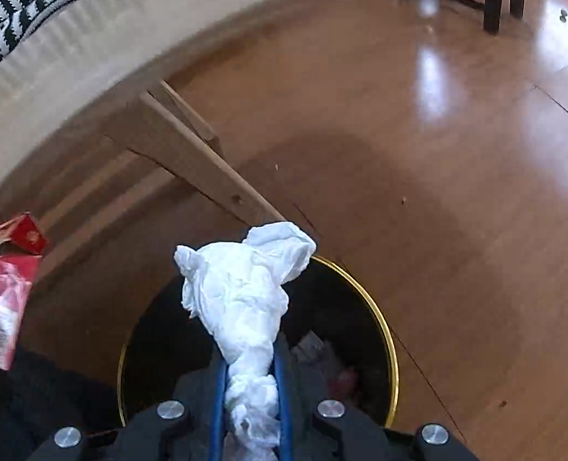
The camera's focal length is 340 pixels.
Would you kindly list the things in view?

Crumpled white tissue, gripper, round dark bin, red packaging, wooden furniture leg, brown floor.

Is the gap between the camera and the crumpled white tissue near <248, 288> smaller than 180 mm?

yep

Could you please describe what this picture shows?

A gripper holds a crumpled white tissue over a round, dark bin with a yellowish rim, which stands on a brown floor beside a piece of furniture with a slanted wooden leg.

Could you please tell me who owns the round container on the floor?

I'm sorry, but I can't tell who owns it from the photo.

